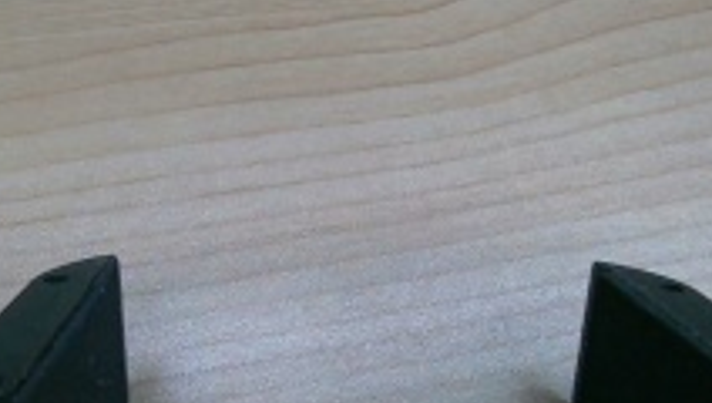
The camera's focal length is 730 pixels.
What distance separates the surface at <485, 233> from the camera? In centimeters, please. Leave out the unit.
12.6
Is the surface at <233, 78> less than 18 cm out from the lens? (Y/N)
Y.
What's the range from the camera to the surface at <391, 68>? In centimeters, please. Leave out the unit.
14.5
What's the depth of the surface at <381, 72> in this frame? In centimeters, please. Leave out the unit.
14.4
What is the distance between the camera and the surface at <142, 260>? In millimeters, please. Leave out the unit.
116
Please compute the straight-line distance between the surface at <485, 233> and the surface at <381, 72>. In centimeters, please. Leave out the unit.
3.9
